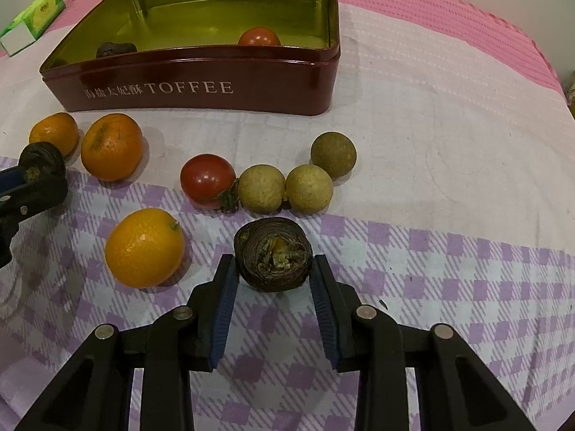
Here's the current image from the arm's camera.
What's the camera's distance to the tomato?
Its depth is about 12.2 cm.
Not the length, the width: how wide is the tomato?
2.7 cm wide.
